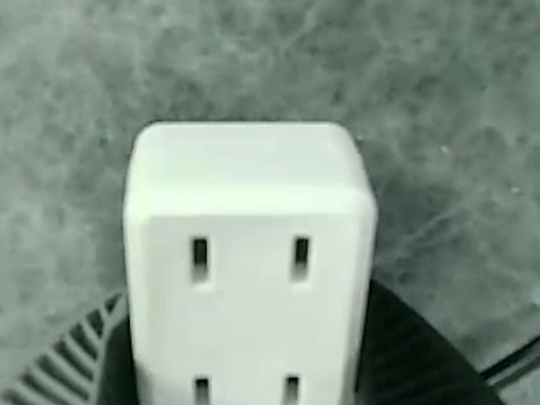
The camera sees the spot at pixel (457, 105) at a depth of 11.2 centimeters.
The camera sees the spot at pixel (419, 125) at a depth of 11.3 centimeters.
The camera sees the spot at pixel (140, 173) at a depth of 9.2 centimeters.
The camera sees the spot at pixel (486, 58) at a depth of 11.0 centimeters.
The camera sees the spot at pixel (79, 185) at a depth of 11.0 centimeters.
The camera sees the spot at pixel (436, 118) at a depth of 11.3 centimeters.
